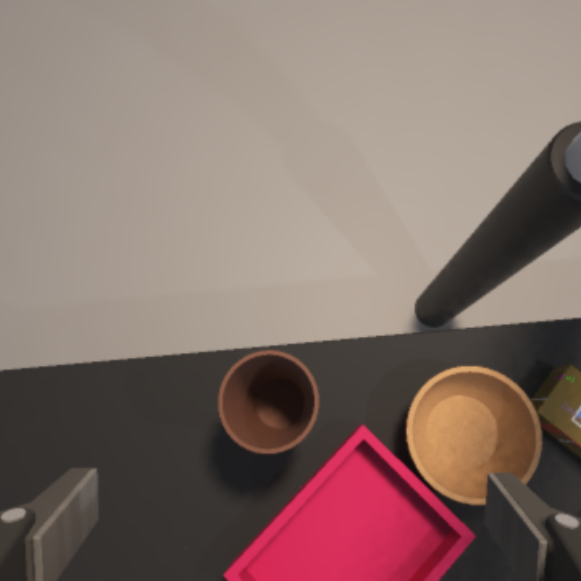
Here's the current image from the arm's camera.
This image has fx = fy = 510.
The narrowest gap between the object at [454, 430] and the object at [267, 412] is 8.0 centimeters.
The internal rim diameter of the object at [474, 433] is 10.1 centimeters.
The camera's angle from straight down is 14°.
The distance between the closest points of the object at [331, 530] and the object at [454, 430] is 0.5 centimeters.
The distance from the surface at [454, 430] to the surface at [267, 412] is 17.0 centimeters.
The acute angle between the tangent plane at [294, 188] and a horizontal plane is 0°.
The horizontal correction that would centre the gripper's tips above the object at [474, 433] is 13.3 centimeters.
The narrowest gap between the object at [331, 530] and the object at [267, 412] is 3.6 centimeters.
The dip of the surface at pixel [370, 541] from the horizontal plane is 0°.
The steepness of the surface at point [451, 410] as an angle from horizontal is 0°.
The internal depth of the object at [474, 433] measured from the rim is 3.6 centimeters.
